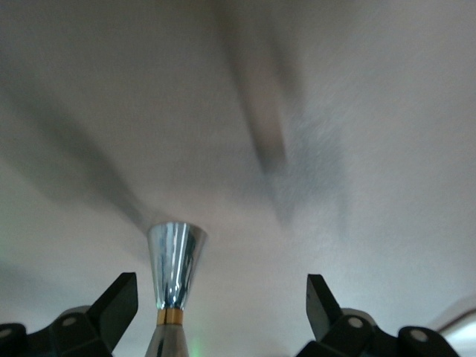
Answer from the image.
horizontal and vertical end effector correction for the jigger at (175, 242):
left: 0.032 m; up: 0.021 m
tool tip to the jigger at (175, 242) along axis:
0.025 m
